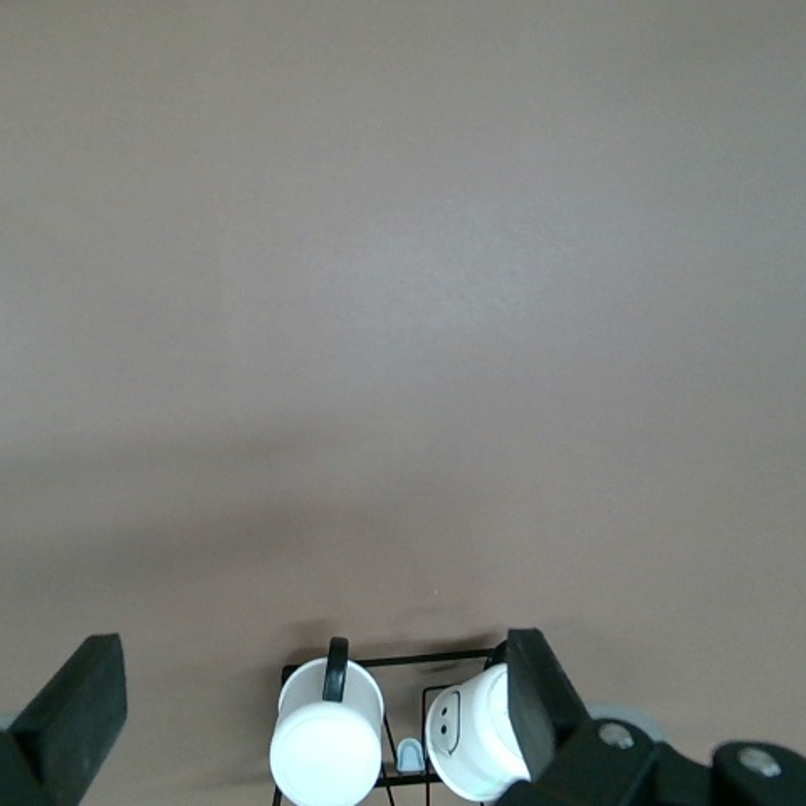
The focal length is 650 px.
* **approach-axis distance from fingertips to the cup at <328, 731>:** 29 centimetres
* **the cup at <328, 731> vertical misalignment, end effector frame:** down 21 centimetres
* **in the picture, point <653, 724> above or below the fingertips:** below
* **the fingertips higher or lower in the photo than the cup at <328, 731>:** higher
